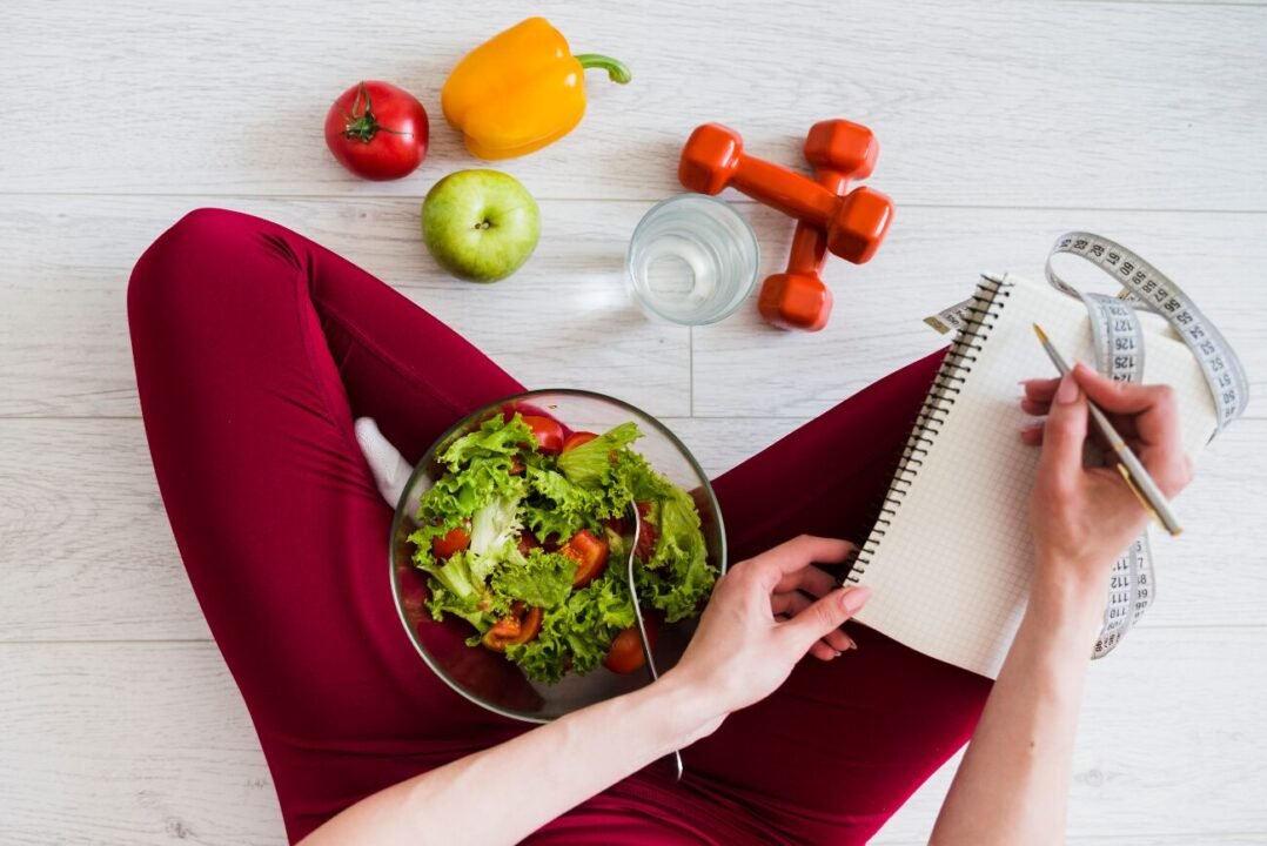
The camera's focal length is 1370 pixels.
1. I need the length of the metal fork. Report lengths in millimetres. A rough figure will do. Answer in JSON.
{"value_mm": 165}
2. depth from camera for the spiral notebook
Report lengths in millimetres. A rough figure will do. Answer in JSON.
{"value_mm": 811}
3. Let's figure out how wide the glass bowl seen at (x=454, y=632) is. Report lengths in millimetres. A rough figure will do. Answer in JSON.
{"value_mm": 198}
4. The orange dumbbell seen at (x=810, y=241) or the metal fork: which one is nearer the camera? Answer in JSON.
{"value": "metal fork"}
